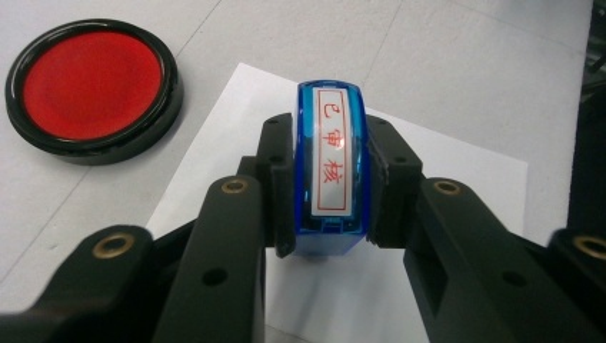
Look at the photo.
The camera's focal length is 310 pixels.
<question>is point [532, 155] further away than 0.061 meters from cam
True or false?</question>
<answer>True</answer>
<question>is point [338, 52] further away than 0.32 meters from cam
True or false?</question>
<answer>False</answer>
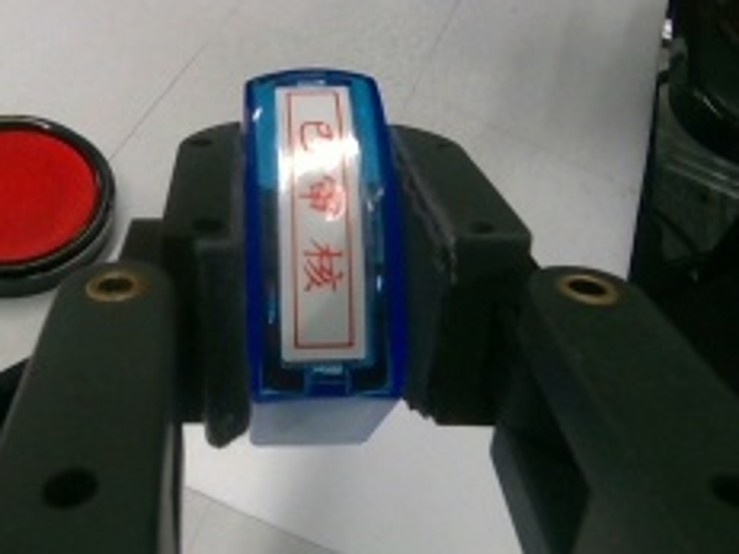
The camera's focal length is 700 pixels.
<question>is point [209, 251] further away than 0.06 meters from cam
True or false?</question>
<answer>True</answer>
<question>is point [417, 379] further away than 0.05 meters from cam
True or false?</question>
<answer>True</answer>
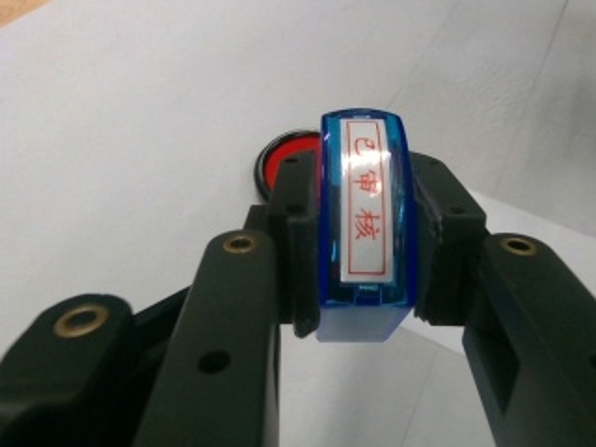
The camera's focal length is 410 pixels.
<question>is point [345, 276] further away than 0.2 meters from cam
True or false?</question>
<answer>False</answer>
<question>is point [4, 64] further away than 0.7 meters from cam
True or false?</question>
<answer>False</answer>
